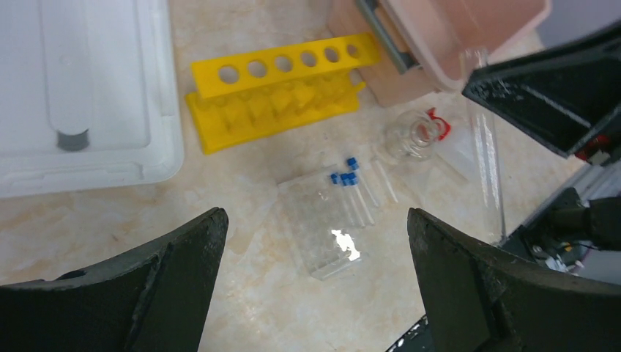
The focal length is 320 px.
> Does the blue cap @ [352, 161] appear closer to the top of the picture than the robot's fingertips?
Yes.
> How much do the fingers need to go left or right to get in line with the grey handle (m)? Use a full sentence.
Relative to the jaws, the side-to-side position of the grey handle is 0.101 metres right.
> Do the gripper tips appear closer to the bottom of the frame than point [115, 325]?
No.
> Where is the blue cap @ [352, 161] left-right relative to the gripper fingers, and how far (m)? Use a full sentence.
To line the gripper up with the blue cap @ [352, 161], it needs to move 0.053 metres right.
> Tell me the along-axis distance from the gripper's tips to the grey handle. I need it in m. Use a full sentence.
To be level with the grey handle, the gripper must still advance 0.260 metres.
